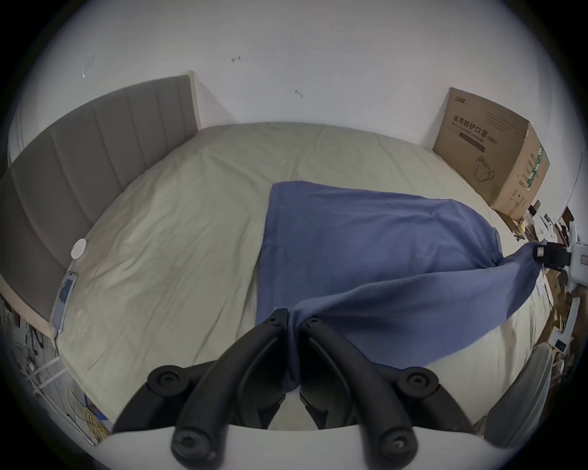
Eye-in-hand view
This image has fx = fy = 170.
Of point (415, 245) and point (220, 195), the one in front from the camera's view is point (415, 245).
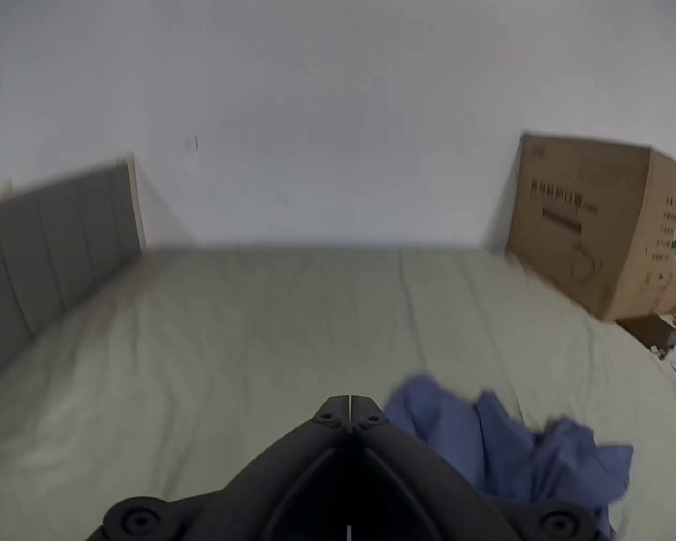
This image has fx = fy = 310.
Of point (276, 116) and point (328, 429), the one in front from the camera's view is point (328, 429).
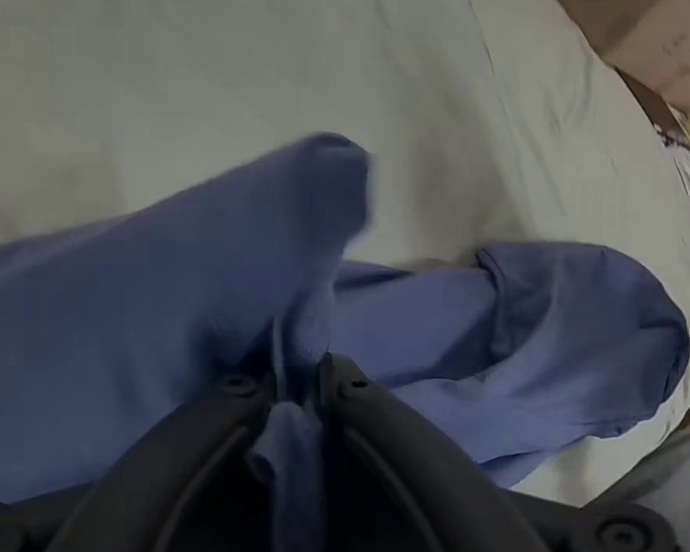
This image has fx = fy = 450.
Of point (463, 196) and point (233, 129), the one in front from the camera's view is point (233, 129).
